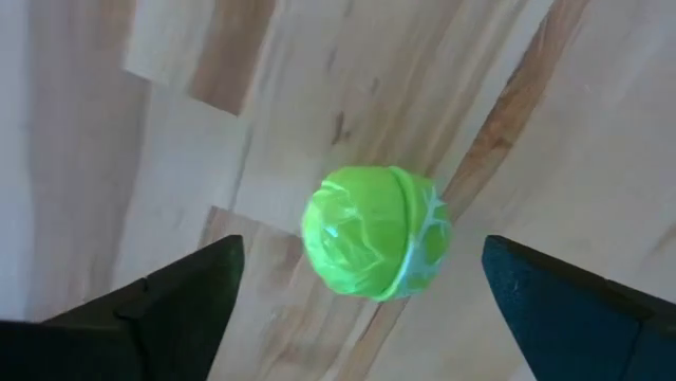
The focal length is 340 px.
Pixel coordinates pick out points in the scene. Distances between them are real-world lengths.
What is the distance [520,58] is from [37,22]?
169 mm

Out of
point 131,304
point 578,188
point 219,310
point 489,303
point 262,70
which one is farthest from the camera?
point 489,303

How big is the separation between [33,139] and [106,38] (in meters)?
0.05

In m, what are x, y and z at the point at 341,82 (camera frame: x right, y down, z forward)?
(0.000, -0.041, 0.126)

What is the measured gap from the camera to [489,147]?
0.447ft

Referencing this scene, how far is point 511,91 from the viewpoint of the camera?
12.8 centimetres

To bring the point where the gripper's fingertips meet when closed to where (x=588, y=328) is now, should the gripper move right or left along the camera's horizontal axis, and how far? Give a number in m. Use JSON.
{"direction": "right", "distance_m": 0.040}

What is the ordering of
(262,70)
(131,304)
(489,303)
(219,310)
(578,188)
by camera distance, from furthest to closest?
(489,303) → (578,188) → (262,70) → (219,310) → (131,304)

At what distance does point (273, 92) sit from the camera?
12.6 centimetres

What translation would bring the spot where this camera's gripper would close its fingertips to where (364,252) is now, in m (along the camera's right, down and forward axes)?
(-0.003, -0.001, -0.004)

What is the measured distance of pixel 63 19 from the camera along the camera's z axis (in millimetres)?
115

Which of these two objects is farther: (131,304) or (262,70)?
(262,70)

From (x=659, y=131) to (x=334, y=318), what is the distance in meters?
0.16

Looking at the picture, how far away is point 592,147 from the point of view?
13.7 cm

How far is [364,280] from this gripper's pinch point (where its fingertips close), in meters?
0.01

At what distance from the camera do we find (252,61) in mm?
122

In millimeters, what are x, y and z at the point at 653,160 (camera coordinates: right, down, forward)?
(129, -14, 140)

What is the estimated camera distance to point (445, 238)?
0.375ft

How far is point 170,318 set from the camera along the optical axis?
0.07 meters

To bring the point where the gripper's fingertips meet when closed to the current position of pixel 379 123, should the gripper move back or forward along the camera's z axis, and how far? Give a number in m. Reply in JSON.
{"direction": "forward", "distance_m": 0.022}

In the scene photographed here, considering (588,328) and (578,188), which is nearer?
(588,328)

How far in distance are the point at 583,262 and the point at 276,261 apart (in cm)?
14.2

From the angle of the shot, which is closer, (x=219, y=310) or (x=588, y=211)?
(x=219, y=310)

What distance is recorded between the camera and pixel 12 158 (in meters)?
0.13

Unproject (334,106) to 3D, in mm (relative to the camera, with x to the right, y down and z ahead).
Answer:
(-2, -33, 129)

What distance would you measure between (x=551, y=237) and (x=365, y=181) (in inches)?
3.91
